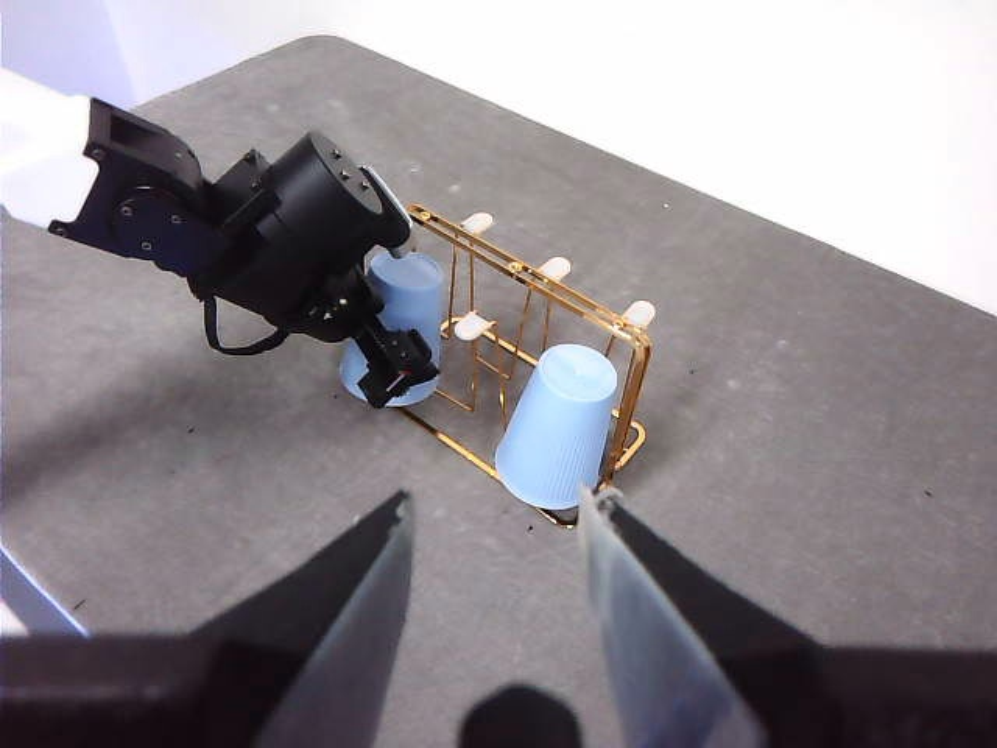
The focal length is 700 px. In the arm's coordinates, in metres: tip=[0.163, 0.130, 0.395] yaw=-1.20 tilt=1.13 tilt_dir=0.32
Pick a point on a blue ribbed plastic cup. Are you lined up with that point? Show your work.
Blue ribbed plastic cup: pixel (549, 455)
Spot straight below the gripper: below the image
Error right in the image ≈ 0.056 m
Error up in the image ≈ 0.221 m
Image right, in the arm's axes = (cos(yaw), sin(yaw)) = (cos(-1.20), sin(-1.20)) = (0.362, -0.932)
Image up, in the arm's axes = (-sin(yaw), cos(yaw)) = (0.932, 0.362)
Move = error right × image right + error up × image up = 0.056 × (0.362, -0.932) + 0.221 × (0.932, 0.362) = (0.226, 0.028) m
Target = tip + move = (0.163, 0.130) + (0.226, 0.028) = (0.389, 0.158) m
Length of the move = √(0.226² + 0.028²) = 0.228 m
Lined up (within 0.02 m)? 0.228 ≥ 0.02, so no
